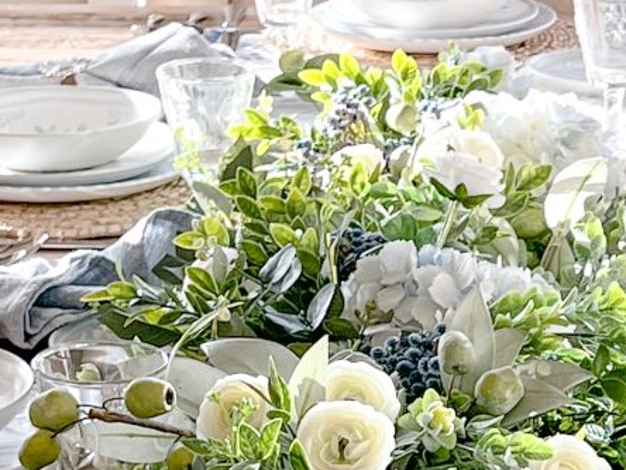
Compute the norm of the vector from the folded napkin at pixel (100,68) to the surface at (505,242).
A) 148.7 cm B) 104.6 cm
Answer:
B
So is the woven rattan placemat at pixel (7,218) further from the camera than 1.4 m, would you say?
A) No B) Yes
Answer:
B
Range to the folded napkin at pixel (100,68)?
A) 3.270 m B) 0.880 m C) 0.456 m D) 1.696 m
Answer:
A
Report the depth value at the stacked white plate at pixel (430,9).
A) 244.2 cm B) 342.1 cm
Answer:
B
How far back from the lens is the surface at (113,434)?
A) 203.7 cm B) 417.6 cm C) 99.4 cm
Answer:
A
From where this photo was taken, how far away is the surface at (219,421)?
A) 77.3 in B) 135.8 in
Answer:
A
